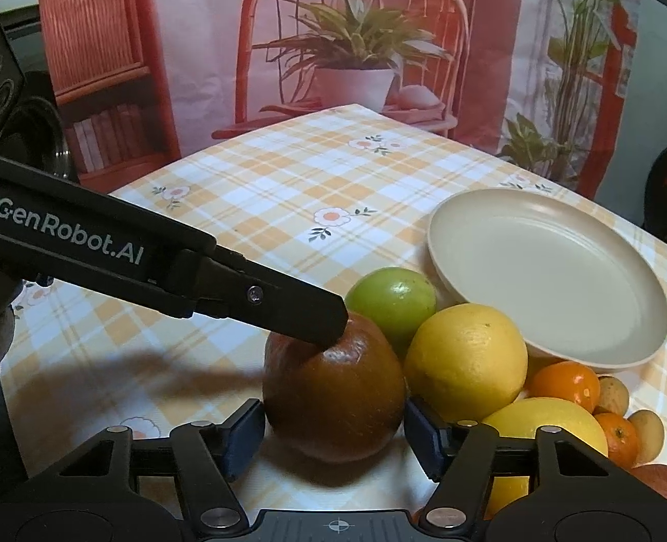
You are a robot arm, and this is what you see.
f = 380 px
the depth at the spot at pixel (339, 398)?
about 115 mm
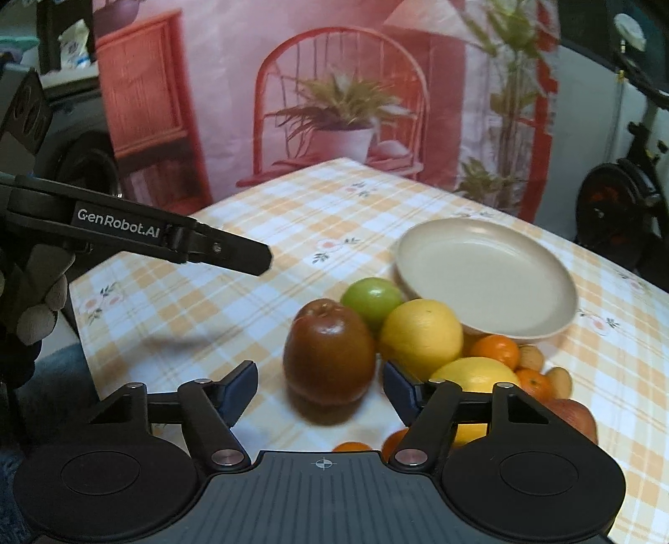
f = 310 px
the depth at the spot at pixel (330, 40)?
about 498 mm
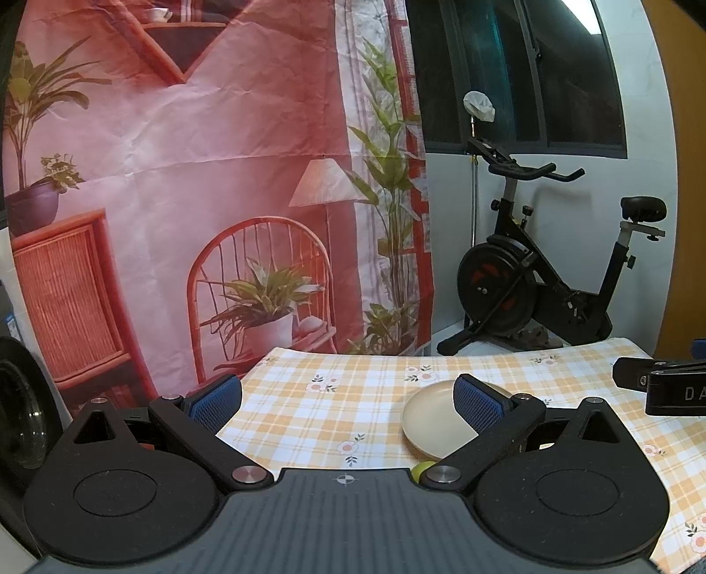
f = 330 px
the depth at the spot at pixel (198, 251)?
about 637 mm
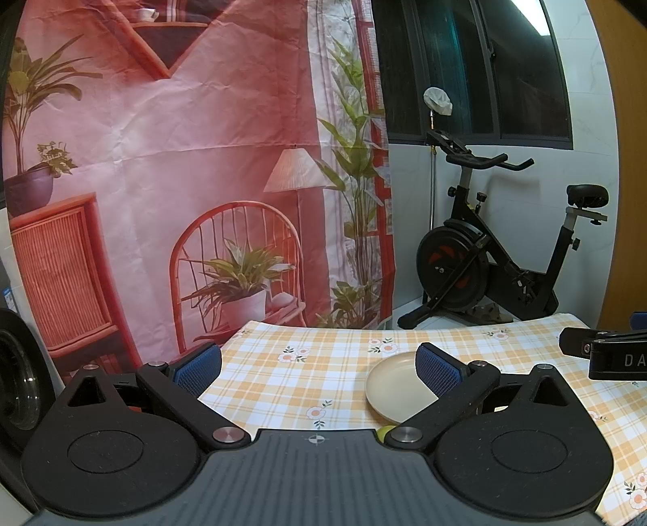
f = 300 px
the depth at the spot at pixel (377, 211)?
about 1132 mm
